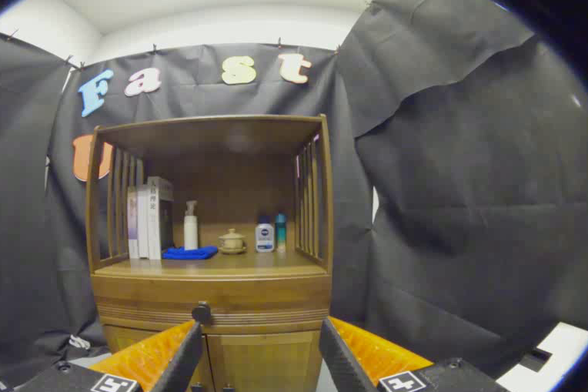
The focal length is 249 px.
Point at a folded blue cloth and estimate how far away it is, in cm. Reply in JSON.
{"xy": [189, 254], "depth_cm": 70.6}
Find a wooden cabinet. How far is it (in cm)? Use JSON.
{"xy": [212, 283], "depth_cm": 49.3}
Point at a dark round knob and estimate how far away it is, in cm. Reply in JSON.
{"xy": [202, 312], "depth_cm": 46.5}
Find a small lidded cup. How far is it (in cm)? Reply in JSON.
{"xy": [232, 241], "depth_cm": 78.1}
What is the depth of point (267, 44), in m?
1.206
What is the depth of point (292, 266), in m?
0.597
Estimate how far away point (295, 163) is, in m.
0.830
